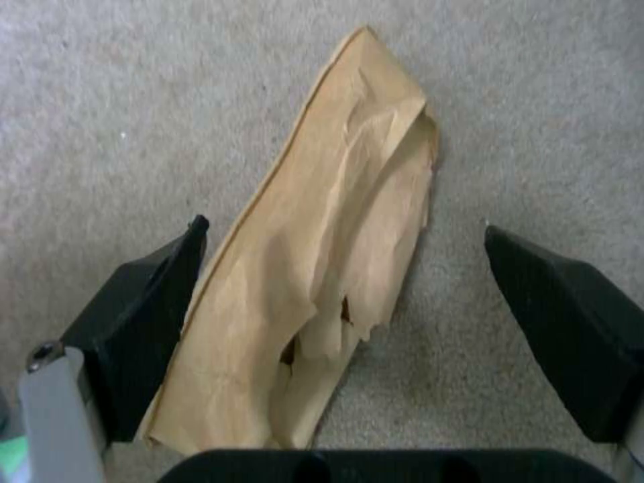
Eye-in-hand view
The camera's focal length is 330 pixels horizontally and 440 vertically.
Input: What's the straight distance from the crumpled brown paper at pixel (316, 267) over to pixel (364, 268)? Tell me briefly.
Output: Around 2.3 cm, point to point.
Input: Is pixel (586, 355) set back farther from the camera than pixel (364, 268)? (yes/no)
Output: No
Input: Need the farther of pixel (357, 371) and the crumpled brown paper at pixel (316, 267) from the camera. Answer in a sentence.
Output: Pixel (357, 371) is farther.
